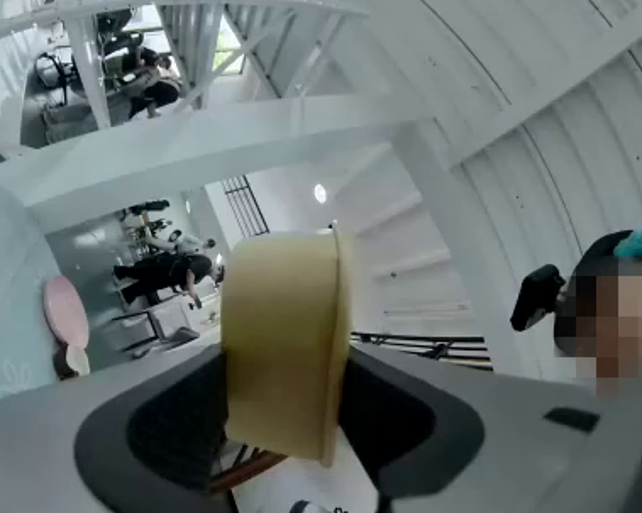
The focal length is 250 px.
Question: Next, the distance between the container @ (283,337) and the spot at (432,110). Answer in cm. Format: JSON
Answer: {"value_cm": 193.4}

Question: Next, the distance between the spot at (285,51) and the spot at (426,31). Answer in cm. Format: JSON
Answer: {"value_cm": 104.4}

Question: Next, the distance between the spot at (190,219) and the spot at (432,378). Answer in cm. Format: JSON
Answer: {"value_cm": 635.4}

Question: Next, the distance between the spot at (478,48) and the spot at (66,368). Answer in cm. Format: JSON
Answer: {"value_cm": 226.2}

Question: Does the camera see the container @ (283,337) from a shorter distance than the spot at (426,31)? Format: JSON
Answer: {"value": true}

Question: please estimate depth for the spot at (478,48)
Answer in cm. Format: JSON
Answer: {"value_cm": 110.5}

